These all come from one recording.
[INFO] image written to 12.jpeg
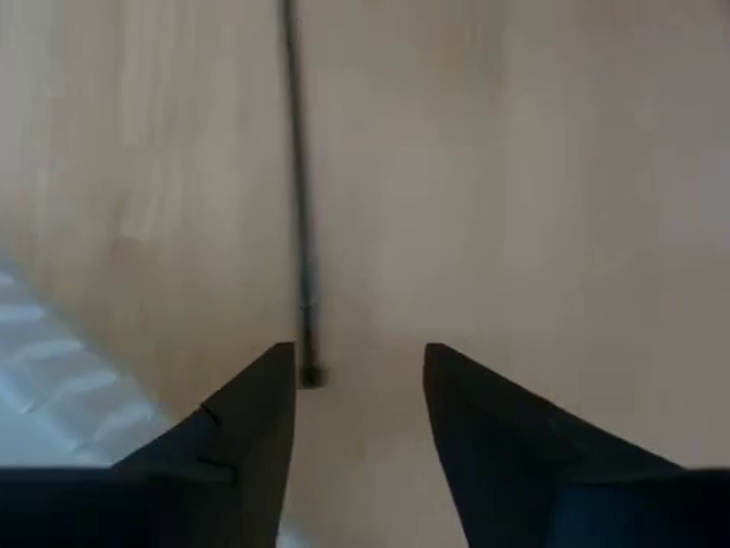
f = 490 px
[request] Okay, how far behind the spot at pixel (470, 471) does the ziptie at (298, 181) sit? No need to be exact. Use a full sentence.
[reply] Relative to the spot at pixel (470, 471), the ziptie at (298, 181) is further back by 7cm.
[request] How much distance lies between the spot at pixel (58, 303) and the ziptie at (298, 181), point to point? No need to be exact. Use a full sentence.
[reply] The vector from the spot at pixel (58, 303) to the ziptie at (298, 181) has a length of 8cm.
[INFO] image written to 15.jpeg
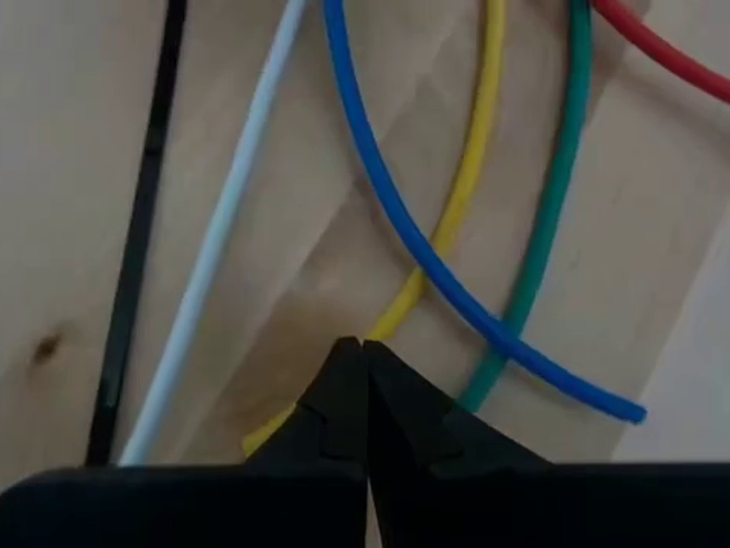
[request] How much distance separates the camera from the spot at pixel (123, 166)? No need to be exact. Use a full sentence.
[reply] The range from the camera to the spot at pixel (123, 166) is 10cm.
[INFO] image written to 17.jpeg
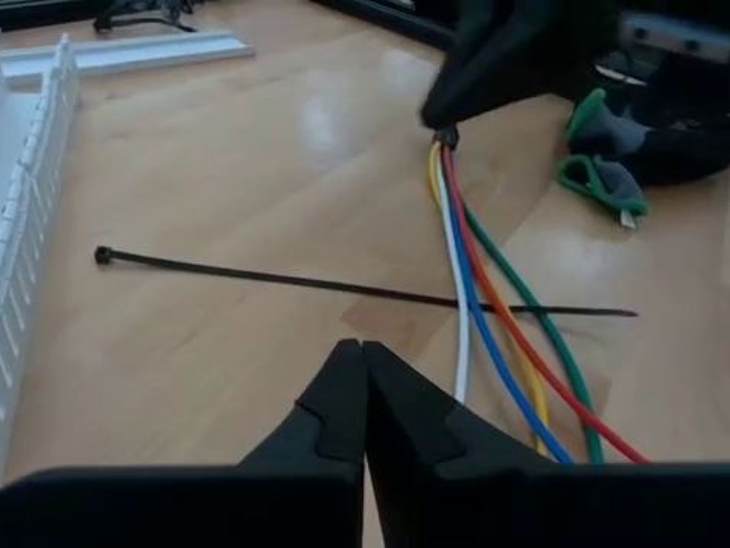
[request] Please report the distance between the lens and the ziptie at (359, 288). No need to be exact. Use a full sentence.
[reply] The ziptie at (359, 288) is at a depth of 27cm.
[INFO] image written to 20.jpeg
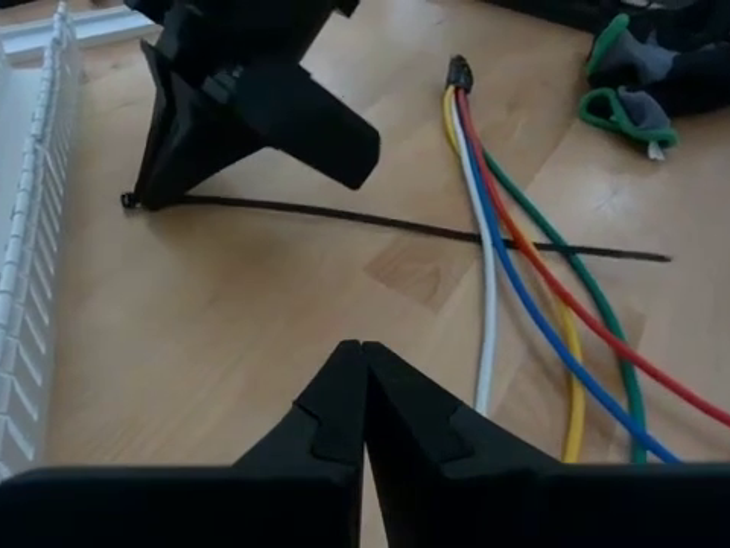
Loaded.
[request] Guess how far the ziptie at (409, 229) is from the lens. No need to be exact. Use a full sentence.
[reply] The z-distance from the camera to the ziptie at (409, 229) is 28cm.
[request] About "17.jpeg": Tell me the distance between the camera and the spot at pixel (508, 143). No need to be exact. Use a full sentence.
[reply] From the lens, the spot at pixel (508, 143) is about 46cm away.
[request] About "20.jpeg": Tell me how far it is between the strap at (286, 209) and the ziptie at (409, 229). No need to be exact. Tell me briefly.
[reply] Straight-line distance, the strap at (286, 209) to the ziptie at (409, 229): 7cm.
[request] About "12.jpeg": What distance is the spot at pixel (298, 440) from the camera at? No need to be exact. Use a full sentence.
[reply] The depth of the spot at pixel (298, 440) is 15cm.
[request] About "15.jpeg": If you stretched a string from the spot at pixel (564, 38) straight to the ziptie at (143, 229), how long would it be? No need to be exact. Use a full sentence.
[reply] The spot at pixel (564, 38) and the ziptie at (143, 229) sit about 11cm from each other.
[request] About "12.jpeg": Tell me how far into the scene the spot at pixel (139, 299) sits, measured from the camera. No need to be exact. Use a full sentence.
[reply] The estimated depth of the spot at pixel (139, 299) from the camera is 15cm.
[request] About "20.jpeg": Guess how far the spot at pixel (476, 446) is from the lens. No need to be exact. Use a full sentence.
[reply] From the lens, the spot at pixel (476, 446) is about 6cm away.
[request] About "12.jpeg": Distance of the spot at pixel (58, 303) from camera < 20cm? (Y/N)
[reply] Y
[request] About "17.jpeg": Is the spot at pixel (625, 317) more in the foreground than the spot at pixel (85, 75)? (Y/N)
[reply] Y
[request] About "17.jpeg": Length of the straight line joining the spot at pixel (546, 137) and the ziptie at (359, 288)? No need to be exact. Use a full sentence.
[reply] The distance of the spot at pixel (546, 137) from the ziptie at (359, 288) is about 31cm.
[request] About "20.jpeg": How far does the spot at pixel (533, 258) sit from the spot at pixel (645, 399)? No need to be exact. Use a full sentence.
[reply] The real-world distance between the spot at pixel (645, 399) and the spot at pixel (533, 258) is approximately 8cm.
